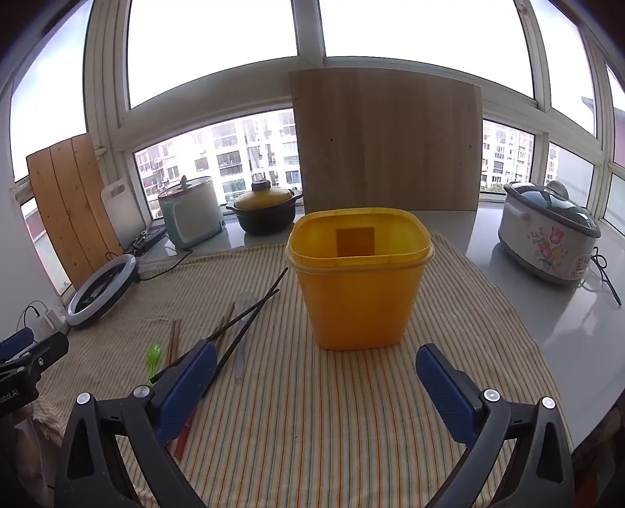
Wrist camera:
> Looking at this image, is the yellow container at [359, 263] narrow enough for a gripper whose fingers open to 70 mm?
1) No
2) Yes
1)
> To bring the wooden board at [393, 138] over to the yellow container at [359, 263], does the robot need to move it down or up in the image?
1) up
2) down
2)
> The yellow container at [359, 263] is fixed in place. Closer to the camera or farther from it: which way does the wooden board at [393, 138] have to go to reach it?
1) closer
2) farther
1)
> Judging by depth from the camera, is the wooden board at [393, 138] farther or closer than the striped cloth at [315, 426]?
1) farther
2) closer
1)
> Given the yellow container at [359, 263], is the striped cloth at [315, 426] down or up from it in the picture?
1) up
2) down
2)
